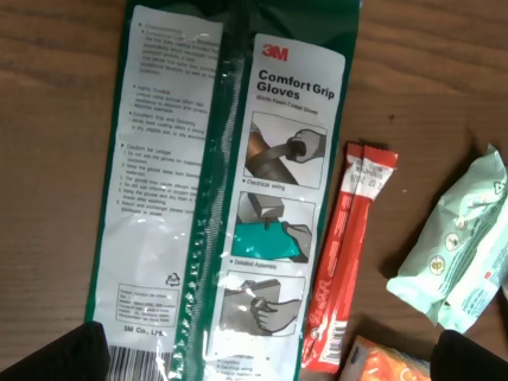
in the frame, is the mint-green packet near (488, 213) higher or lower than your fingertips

higher

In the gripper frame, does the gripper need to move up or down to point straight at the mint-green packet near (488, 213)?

down

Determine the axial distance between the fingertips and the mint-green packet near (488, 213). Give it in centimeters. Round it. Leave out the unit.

16

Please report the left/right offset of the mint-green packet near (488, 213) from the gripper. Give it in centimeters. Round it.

right: 14

